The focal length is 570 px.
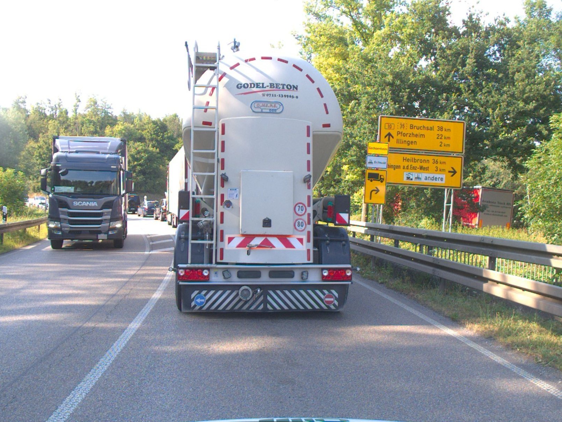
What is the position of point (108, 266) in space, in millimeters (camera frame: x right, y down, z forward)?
(-4351, 1321, 14219)

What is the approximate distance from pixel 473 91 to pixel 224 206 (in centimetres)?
2105

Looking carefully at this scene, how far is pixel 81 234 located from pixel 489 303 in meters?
14.3

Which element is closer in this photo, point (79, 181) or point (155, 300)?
point (155, 300)

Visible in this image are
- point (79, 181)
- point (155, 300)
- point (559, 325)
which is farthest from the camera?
point (79, 181)

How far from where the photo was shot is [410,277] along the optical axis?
11632 millimetres

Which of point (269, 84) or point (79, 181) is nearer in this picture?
point (269, 84)

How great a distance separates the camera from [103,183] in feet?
69.1

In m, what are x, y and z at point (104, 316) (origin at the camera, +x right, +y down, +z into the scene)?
(-2.42, 1.38, 7.76)

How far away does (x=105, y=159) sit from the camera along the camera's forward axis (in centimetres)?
1958

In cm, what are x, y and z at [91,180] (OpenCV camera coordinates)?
(-706, -107, 2101)

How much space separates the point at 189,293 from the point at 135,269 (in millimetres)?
6135

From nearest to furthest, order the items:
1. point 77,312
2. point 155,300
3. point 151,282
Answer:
point 77,312 → point 155,300 → point 151,282

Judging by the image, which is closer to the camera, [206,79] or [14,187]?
[206,79]

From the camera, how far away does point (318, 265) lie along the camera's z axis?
7.81m

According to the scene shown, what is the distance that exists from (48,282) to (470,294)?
792cm

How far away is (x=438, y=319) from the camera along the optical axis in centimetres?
817

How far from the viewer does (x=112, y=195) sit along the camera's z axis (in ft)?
64.0

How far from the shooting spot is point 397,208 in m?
32.2

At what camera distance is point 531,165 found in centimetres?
1616

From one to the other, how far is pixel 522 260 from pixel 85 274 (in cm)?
890

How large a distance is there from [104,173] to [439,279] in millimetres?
14455

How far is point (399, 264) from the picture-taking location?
12.5 metres
